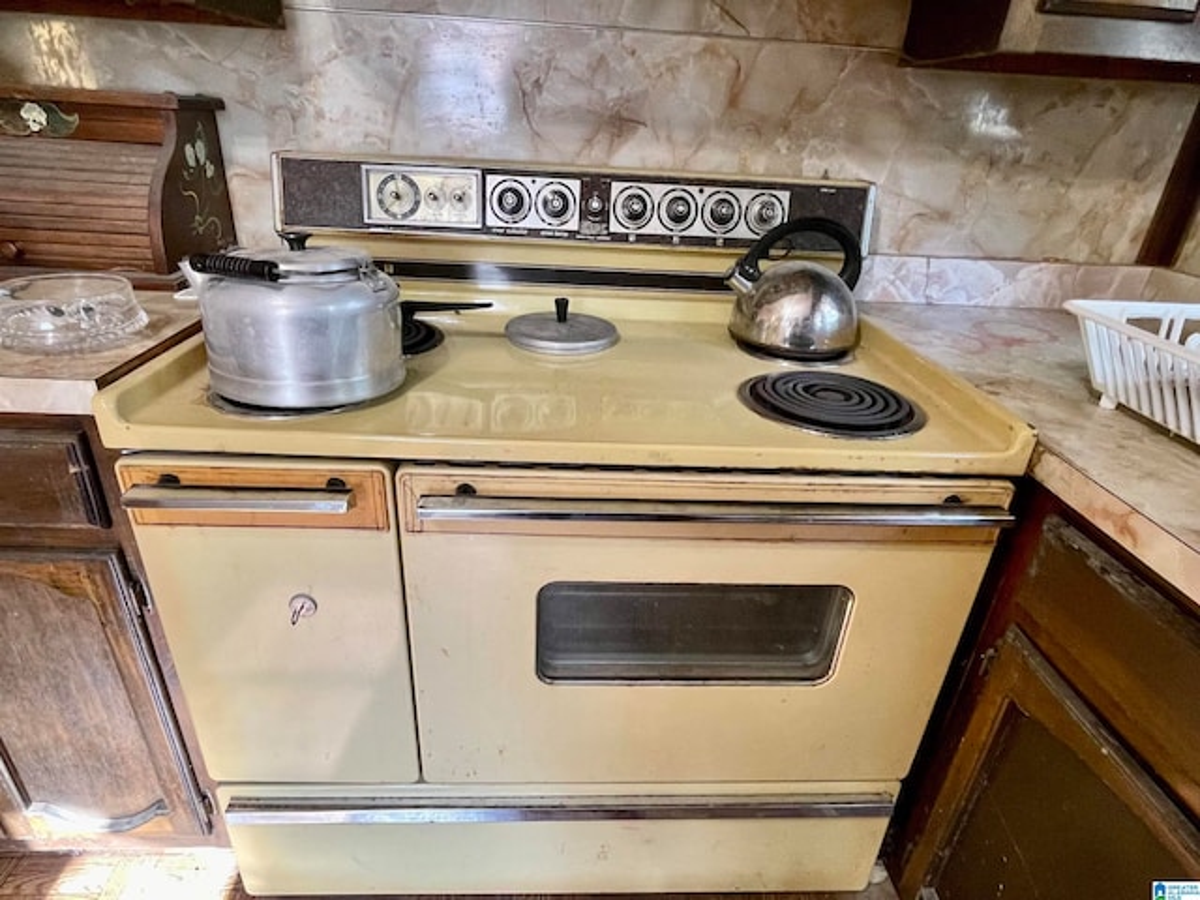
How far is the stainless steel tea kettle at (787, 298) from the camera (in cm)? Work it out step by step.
Endpoints: (798, 218), (798, 360)
Physical size ~ 23.5 cm
Size in the image = 360 - 218 = 142 px
Focal length ~ 680 px
Distance = focal length * physical size / size in the image = 680 * 23.5 / 142 = 112.5 cm
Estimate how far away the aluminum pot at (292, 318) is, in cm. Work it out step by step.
Endpoints: (202, 328), (402, 328)
Physical size ~ 23.3 cm
Size in the image = 402 - 202 = 200 px
Distance = focal length * physical size / size in the image = 680 * 23.3 / 200 = 79.2 cm
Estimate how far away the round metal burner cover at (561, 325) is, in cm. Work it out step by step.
Endpoints: (504, 329), (617, 329)
Physical size ~ 18.7 cm
Size in the image = 617 - 504 = 113 px
Distance = focal length * physical size / size in the image = 680 * 18.7 / 113 = 112.5 cm
